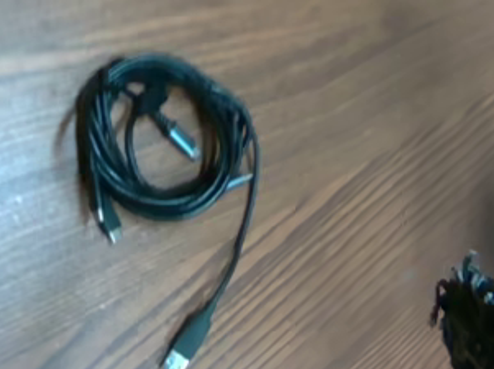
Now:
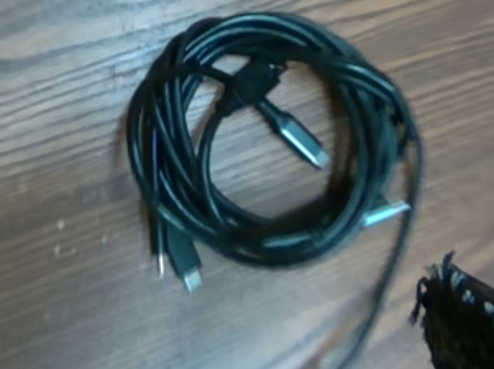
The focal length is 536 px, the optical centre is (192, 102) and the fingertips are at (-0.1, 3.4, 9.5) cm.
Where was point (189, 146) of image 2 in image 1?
[115, 138]
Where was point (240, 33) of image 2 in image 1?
[142, 67]
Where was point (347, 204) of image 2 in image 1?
[215, 178]
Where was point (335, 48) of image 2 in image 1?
[202, 79]
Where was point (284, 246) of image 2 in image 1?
[179, 204]
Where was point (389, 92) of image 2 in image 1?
[237, 106]
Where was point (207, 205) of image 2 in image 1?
[133, 176]
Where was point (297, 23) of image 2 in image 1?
[178, 61]
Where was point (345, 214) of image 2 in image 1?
[214, 182]
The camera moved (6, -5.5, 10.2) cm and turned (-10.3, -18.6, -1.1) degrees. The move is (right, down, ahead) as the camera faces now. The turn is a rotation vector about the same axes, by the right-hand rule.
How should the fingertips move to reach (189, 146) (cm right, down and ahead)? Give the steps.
Match in image 1: (115, 138)
Lens distortion: small
Corrected for the turn = (115, 138) rotated by (10.3, 18.6, 1.1) degrees = (291, 41)
Parallax in y = 41 − 146 = -105 px
Pixels from centre = 41 − 102 = -61 px
Depth = (focal length × move down − pixels from centre × move ahead) ÷ parallax = (536 × (-5.5) − (-61) × 10.2) ÷ (-105) = (-2948 − (-622.2)) ÷ (-105) = -2325.8 ÷ (-105) = 22.2 cm
Right of the camera = (x − centre x) × depth ÷ focal length = (189 − 192) × 22.2 ÷ 536 = -0.1 cm
Down from the camera = (y − centre y) × depth ÷ focal length = (146 − 102) × 22.2 ÷ 536 = 1.8 cm
Offset = (right, down, depth) − fingertips = (-0.1, 1.8, 22.2) − (-0.1, 3.4, 9.5) = (0.0, -1.6, 12.7) cm
Between the fingers? no
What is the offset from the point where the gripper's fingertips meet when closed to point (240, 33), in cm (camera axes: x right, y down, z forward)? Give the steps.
Match in image 1: (142, 67)
Lens distortion: small
Corrected for the turn = (142, 67) rotated by (10.3, 18.6, 1.1) degrees = (322, -34)
Parallax in x = 322 − 240 = 82 px
Pixels from centre = 322 − 192 = 130 px
Depth = (focal length × move right − pixels from centre × move ahead) ÷ parallax = (536 × 6 − 130 × 10.2) ÷ 82 = (3216 − 1326) ÷ 82 = 1890 ÷ 82 = 23.0 cm
Right of the camera = (x − centre x) × depth ÷ focal length = (240 − 192) × 23.0 ÷ 536 = 2.1 cm
Down from the camera = (y − centre y) × depth ÷ focal length = (33 − 102) × 23.0 ÷ 536 = -3.0 cm
Offset = (right, down, depth) − fingertips = (2.1, -3.0, 23.0) − (-0.1, 3.4, 9.5) = (2.2, -6.4, 13.5) cm
Between the fingers? no
